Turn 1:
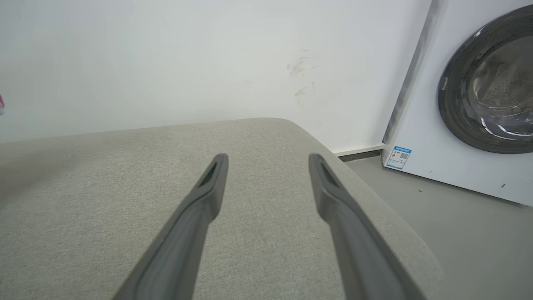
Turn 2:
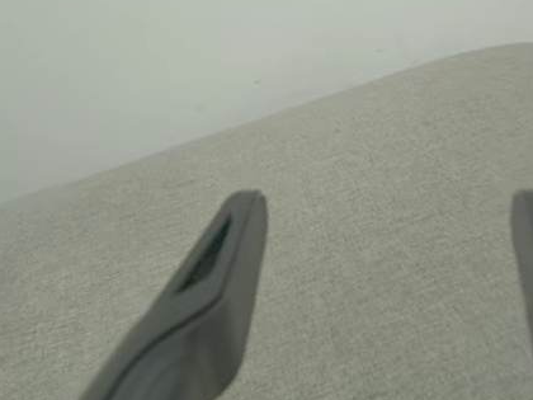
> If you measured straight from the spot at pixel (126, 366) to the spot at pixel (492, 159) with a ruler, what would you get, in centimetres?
30.7 centimeters
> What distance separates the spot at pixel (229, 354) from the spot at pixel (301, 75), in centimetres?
60.1 centimeters
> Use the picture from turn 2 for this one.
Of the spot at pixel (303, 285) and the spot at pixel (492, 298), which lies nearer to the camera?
the spot at pixel (492, 298)
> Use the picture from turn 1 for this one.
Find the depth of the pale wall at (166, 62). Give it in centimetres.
57.0 centimeters
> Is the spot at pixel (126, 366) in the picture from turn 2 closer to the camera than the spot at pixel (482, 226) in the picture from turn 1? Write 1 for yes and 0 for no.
1
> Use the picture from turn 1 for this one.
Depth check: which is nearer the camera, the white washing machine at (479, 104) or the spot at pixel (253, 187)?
the spot at pixel (253, 187)
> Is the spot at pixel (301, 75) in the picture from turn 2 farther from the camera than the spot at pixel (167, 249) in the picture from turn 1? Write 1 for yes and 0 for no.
1
